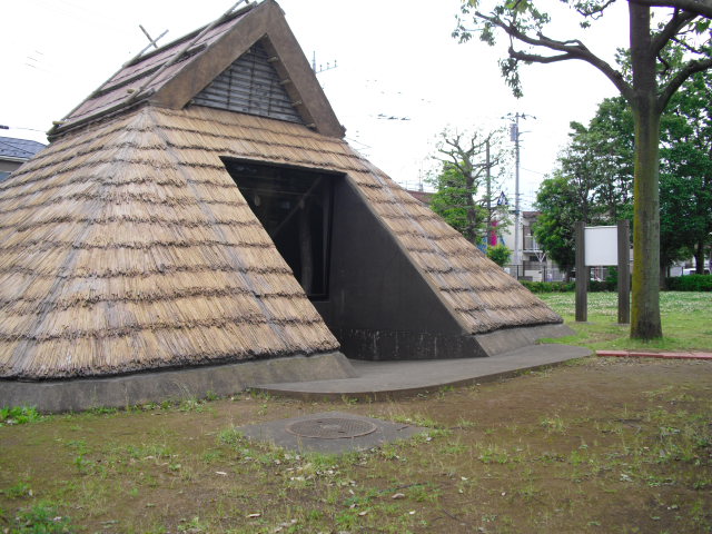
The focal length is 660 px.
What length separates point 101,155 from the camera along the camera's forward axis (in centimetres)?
1047

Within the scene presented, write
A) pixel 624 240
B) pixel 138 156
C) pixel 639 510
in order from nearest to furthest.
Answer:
pixel 639 510 < pixel 138 156 < pixel 624 240

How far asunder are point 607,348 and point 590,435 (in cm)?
580

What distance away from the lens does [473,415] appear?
6.71 metres

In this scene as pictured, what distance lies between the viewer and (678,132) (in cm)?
4106

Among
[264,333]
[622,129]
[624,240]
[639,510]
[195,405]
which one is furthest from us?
[622,129]

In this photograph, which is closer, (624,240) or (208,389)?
(208,389)

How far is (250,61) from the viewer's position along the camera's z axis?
520 inches

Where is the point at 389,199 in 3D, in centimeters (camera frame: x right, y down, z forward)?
(67, -133, 1295)

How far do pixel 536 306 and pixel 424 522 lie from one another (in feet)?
30.7

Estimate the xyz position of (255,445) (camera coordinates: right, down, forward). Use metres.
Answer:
(-0.85, 1.51, 5.55)

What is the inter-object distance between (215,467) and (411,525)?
176 centimetres

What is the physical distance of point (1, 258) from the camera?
9164 millimetres

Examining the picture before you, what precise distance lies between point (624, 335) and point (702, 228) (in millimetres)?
30883

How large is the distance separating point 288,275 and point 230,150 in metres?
3.05

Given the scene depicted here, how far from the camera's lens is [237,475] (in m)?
4.79

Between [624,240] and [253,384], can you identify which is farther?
[624,240]

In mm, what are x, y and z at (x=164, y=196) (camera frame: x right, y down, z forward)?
(-2759, -1015, 9445)

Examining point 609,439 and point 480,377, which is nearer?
point 609,439

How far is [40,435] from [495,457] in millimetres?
3976

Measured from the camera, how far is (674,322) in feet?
55.3

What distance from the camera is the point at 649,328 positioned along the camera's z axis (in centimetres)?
1141

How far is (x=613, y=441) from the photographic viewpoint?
5605 mm
